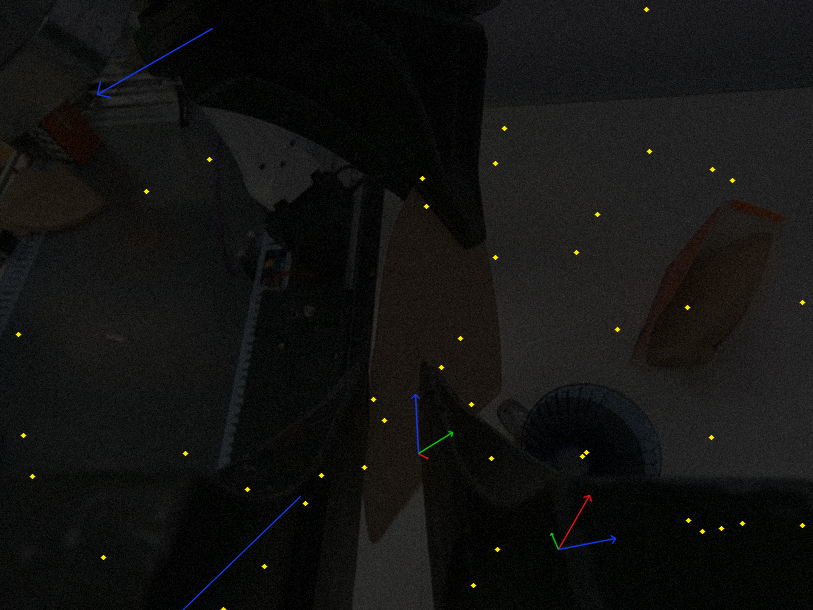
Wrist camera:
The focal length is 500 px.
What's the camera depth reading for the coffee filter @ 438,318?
It's 0.187 metres away.

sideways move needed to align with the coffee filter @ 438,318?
Should be 0.016 metres right.

